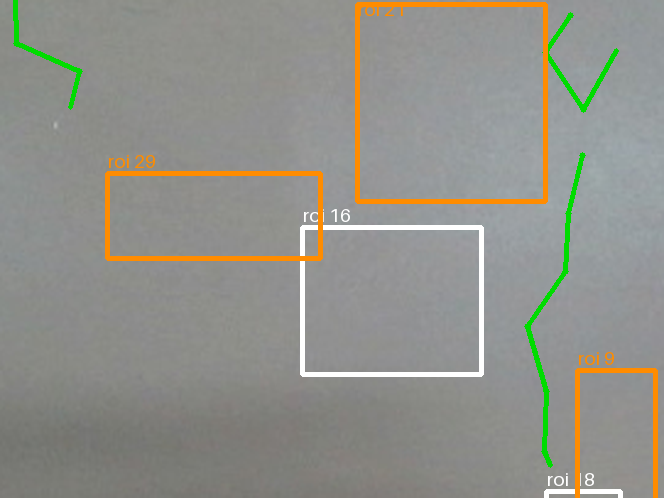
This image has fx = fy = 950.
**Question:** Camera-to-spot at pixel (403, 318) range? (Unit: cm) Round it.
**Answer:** 63

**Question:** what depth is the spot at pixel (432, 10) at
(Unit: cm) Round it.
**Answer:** 63

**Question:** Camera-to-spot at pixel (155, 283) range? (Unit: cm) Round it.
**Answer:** 65

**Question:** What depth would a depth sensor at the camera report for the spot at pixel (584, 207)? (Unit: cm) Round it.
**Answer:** 61

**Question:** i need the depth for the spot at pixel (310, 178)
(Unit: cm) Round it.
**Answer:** 64

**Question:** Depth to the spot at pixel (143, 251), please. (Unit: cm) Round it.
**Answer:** 65

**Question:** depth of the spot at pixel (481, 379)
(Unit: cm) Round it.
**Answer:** 62

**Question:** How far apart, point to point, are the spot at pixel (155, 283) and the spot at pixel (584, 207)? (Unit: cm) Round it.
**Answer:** 29

